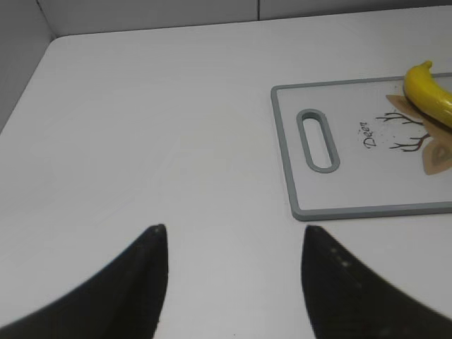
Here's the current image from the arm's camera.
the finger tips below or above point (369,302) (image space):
above
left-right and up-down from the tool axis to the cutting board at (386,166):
18 cm to the right, 8 cm down
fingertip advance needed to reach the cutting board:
28 cm
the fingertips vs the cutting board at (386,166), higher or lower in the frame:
lower
